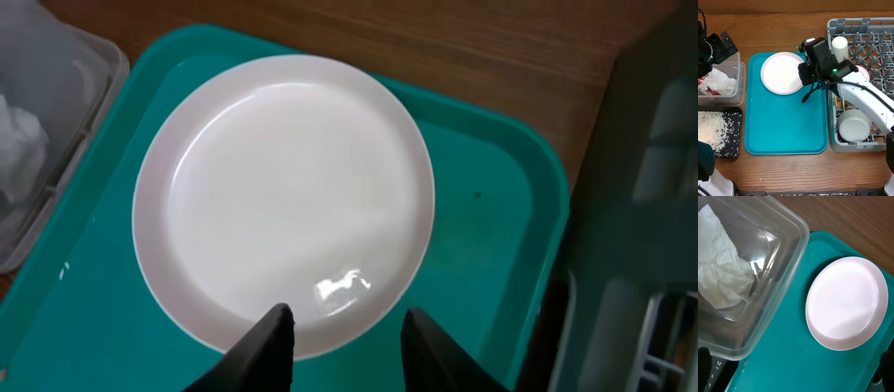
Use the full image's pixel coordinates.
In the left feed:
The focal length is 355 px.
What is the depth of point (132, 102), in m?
0.26
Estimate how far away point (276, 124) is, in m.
0.24
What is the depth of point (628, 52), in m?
0.22
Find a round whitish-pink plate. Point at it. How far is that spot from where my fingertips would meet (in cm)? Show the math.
Where the fingertips would meet: pixel (346, 323), depth ≈ 9.5 cm
Round whitish-pink plate: pixel (276, 201), depth ≈ 23.0 cm
Ahead = object depth − fingertip depth = 23.0 − 9.5 = 13.5 cm
Right of the fingertips ≈ -4.4 cm
Down from the fingertips ≈ -3.0 cm
Straight-line distance = √(ahead² + right² + down²) = √(13.5² + (-4.4)² + (-3.0)²) = 14.5 cm
